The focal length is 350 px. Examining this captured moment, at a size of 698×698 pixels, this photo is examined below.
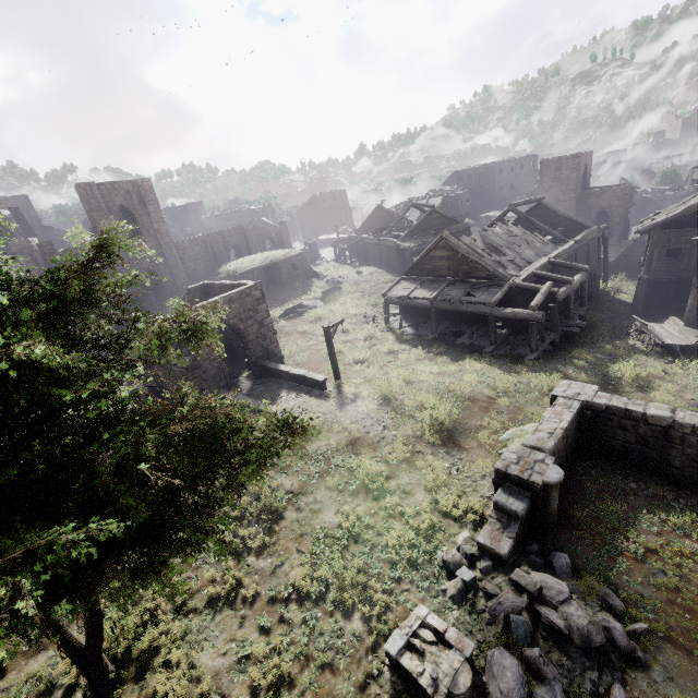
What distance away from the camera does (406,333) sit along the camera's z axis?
84.9 feet

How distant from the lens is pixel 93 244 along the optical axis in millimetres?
5668

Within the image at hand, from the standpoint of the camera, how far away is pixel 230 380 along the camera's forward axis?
19.9 metres

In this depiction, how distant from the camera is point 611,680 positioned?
7070mm

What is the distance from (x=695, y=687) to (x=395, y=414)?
409 inches

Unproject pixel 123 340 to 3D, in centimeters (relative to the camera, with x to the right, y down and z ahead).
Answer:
(-505, -18, 782)

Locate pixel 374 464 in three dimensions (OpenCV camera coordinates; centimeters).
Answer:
(95, 426, 1291)

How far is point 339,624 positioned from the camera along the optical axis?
835 centimetres

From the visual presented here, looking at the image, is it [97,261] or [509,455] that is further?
[509,455]

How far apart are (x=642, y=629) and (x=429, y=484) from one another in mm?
6018

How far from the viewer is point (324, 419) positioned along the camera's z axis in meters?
15.4

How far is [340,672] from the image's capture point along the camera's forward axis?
24.6 ft

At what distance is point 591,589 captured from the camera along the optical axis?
28.4 ft

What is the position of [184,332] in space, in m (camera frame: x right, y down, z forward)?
(-3.64, -0.37, 7.74)

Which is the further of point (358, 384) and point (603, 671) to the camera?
point (358, 384)

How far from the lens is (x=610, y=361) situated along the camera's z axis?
1866 centimetres

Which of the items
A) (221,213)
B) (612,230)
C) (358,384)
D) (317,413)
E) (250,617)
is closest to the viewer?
(250,617)

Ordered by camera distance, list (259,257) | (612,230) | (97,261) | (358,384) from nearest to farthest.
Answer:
(97,261)
(358,384)
(259,257)
(612,230)

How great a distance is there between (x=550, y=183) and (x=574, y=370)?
39.5 m

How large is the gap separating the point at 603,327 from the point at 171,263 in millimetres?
37590

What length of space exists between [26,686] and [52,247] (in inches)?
1222

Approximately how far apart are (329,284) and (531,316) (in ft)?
71.6
